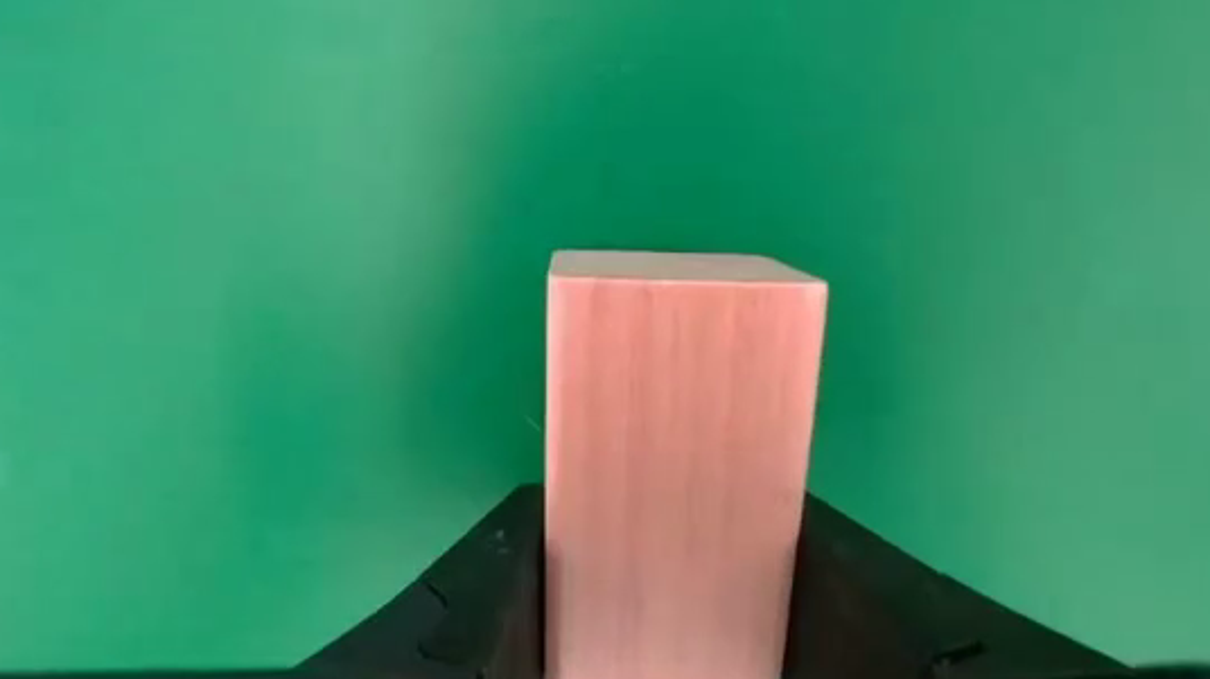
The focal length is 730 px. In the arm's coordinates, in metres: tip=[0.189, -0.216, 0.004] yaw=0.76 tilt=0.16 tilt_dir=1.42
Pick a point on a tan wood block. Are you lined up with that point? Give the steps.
Tan wood block: at (678, 499)
Where the gripper would land: (649, 522)
Gap right in the image ≈ -0.002 m
Gap up in the image ≈ 0.015 m
Image right, in the arm's axes = (cos(yaw), sin(yaw)) = (cos(0.76), sin(0.76)) = (0.725, 0.689)
Image up, in the arm's axes = (-sin(yaw), cos(yaw)) = (-0.689, 0.725)
Move = gap right · image right + gap up · image up = -0.002 · (0.725, 0.689) + 0.015 · (-0.689, 0.725) = (-0.012, 0.009) m
Goal = tip + move = (0.189, -0.216) + (-0.012, 0.009) = (0.177, -0.207) m
Length of the move = √((-0.012)² + 0.009²) = 0.015 m
Lined up (within 0.02 m)? 0.015 < 0.02, so yes
